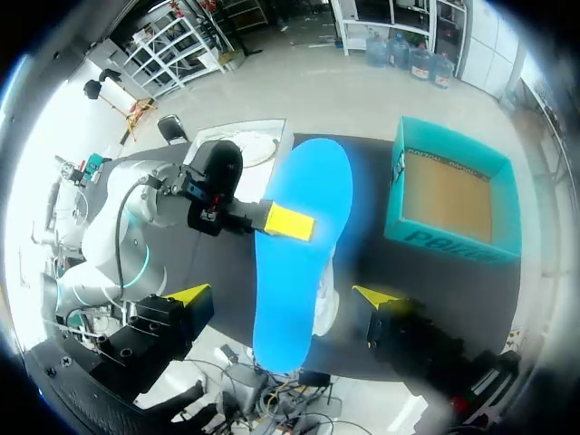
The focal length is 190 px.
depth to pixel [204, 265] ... 23.1 inches.
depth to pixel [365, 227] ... 18.5 inches.
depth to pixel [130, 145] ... 116.7 inches.
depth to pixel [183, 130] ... 37.1 inches.
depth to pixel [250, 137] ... 22.3 inches.
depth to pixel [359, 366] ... 14.4 inches.
